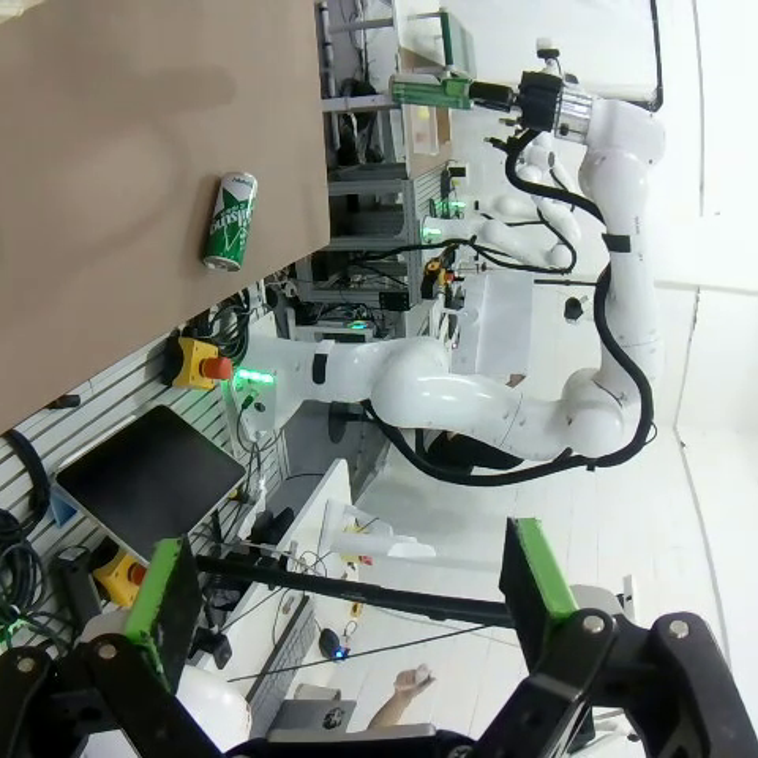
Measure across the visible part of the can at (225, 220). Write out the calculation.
Physical span: about 5.3 cm
Opposite edges: (211, 217), (250, 225)
Span in the image = sqrt((250 - 211)^2 + (225 - 217)^2) = 40 px
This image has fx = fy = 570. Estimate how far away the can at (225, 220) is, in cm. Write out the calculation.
Distance from the camera = focal length * physical span / span in the image = 570 * 5.3 / 40 = 75.5 cm
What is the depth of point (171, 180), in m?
0.659
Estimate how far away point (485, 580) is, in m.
3.191
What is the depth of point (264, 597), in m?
1.116
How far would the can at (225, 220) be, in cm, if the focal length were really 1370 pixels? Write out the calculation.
Distance from the camera = focal length * physical span / span in the image = 1370 * 5.3 / 40 = 181.5 cm
